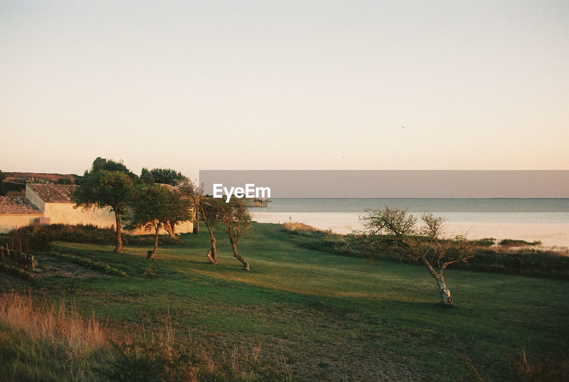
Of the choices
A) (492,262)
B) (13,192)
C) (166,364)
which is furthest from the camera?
(13,192)

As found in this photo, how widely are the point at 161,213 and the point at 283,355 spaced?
837 inches

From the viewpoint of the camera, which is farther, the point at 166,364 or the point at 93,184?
the point at 93,184

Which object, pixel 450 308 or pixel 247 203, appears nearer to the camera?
pixel 450 308

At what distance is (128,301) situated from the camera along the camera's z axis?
15.7 meters

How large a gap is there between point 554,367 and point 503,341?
189 inches

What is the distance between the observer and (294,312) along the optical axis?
16.9 m

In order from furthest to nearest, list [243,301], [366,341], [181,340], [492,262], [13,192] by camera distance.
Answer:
1. [13,192]
2. [492,262]
3. [243,301]
4. [366,341]
5. [181,340]

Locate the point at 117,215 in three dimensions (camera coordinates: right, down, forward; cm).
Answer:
(-1346, 195, 3088)

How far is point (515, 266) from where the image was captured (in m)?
34.1

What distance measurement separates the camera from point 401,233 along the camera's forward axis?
20.7 meters

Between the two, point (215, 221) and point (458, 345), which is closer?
point (458, 345)

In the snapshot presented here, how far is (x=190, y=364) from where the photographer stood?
709 centimetres

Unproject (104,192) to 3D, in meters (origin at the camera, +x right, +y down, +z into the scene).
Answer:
(-13.78, 0.08, 29.27)

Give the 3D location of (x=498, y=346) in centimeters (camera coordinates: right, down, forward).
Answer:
(759, 548, 1355)

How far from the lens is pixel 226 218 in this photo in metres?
29.6

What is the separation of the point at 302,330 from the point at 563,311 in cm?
1451

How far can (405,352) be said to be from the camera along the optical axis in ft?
40.2

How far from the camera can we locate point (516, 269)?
3338 cm

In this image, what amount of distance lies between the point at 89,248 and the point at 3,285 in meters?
15.1

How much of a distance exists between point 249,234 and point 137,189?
9.66m

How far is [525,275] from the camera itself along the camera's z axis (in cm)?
3234

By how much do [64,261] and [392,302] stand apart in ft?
62.8
